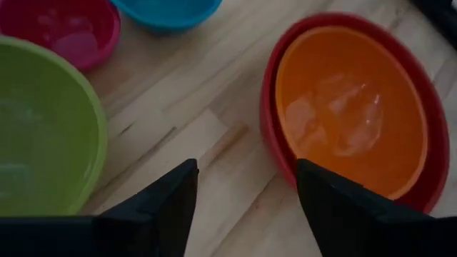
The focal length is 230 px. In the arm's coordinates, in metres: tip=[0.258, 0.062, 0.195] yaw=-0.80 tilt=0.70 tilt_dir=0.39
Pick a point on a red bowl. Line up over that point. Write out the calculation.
Red bowl: pixel (269, 107)
Going straight down, the gripper lands at: (191, 190)
Error right in the picture ~ 0.066 m
Error up in the picture ~ 0.082 m
Picture right, in the arm's axes = (cos(yaw), sin(yaw)) = (cos(-0.80), sin(-0.80)) = (0.697, -0.717)
Picture up, in the arm's axes = (-sin(yaw), cos(yaw)) = (0.717, 0.697)
Move = error right * picture right + error up * picture up = 0.066 * (0.697, -0.717) + 0.082 * (0.717, 0.697) = (0.105, 0.010) m
New position = tip + move = (0.258, 0.062) + (0.105, 0.010) = (0.363, 0.072) m
Length of the move = sqrt(0.105**2 + 0.010**2) = 0.105 m
Lined up before the move (within 0.02 m)? 0.105 >= 0.02, so no
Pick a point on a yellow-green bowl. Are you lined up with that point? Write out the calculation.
Yellow-green bowl: pixel (43, 135)
Going straight down, the gripper lands at: (191, 190)
Error right in the picture ~ -0.167 m
Error up in the picture ~ 0.055 m
Picture right, in the arm's axes = (cos(yaw), sin(yaw)) = (cos(-0.80), sin(-0.80)) = (0.697, -0.717)
Picture up, in the arm's axes = (-sin(yaw), cos(yaw)) = (0.717, 0.697)
Move = error right * picture right + error up * picture up = -0.167 * (0.697, -0.717) + 0.055 * (0.717, 0.697) = (-0.077, 0.158) m
New position = tip + move = (0.258, 0.062) + (-0.077, 0.158) = (0.181, 0.220) m
Length of the move = sqrt((-0.077)**2 + 0.158**2) = 0.176 m
Lined up (within 0.02 m)? 0.176 >= 0.02, so no
